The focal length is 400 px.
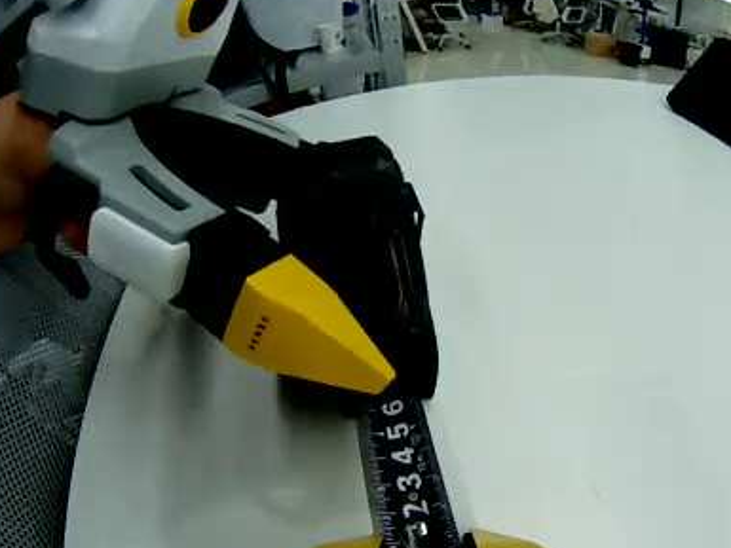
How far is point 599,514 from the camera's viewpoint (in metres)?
0.101

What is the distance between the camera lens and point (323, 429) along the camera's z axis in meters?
0.149

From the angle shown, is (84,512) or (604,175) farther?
(604,175)

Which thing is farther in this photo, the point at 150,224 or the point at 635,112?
the point at 635,112

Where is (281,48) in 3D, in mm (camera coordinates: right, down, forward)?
(-232, -604, 936)

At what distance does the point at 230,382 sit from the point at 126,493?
0.248 ft

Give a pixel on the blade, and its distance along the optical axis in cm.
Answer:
(399, 450), 12.4 cm

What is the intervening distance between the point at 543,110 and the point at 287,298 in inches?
14.07

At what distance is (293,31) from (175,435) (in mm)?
1066

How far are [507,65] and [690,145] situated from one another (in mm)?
3370

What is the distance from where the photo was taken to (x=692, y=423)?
114mm

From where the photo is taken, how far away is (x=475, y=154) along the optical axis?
0.960 feet

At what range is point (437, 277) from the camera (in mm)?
199

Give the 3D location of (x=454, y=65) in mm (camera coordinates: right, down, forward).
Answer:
(708, -1866, 3154)

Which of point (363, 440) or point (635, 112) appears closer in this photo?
point (363, 440)

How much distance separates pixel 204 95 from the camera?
0.172 m

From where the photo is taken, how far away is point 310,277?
11.6 cm

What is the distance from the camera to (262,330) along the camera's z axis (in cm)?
10.9
